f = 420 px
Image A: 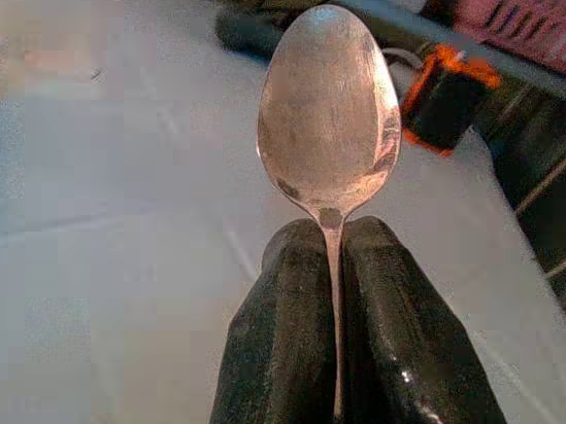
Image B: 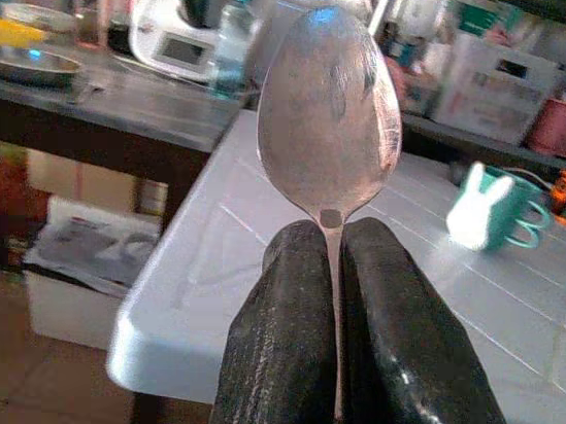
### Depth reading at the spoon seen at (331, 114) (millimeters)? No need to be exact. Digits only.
119

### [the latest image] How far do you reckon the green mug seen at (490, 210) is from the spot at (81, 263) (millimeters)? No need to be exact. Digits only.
895

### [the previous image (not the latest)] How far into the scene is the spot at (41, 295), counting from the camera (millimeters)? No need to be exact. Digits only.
151

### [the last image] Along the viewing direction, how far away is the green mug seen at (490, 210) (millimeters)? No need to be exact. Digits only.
471

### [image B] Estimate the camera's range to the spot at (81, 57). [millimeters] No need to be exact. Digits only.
907

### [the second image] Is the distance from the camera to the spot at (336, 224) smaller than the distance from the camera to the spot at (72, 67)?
yes

